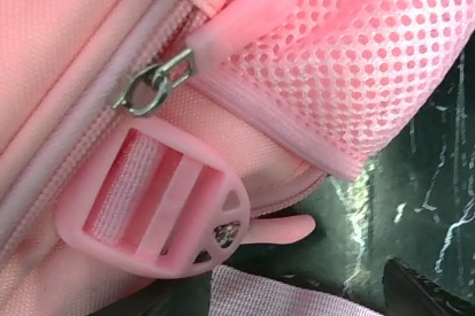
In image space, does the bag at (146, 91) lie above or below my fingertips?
In the image, the bag at (146, 91) is above the fingertips.
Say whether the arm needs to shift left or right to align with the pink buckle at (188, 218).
Pretty sure it's left.
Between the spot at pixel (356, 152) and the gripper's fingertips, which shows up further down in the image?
In the image, the gripper's fingertips appear further down.
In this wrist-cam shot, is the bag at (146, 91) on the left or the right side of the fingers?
Left, judging by the image.
